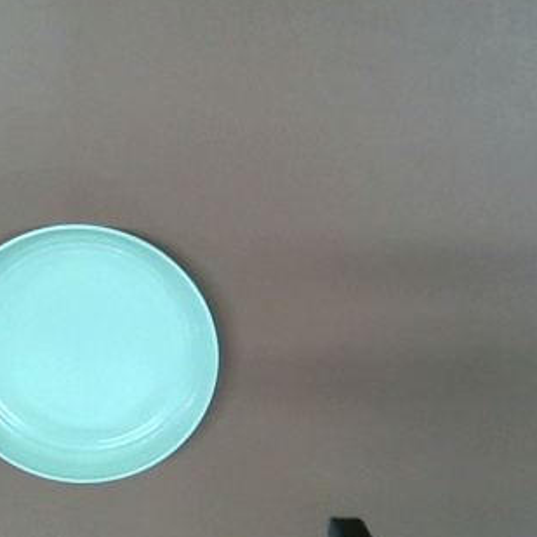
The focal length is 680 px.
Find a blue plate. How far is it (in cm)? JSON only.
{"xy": [82, 350], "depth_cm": 50.3}
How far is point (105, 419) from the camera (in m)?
0.515
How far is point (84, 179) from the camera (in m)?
0.476
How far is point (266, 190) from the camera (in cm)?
47.9
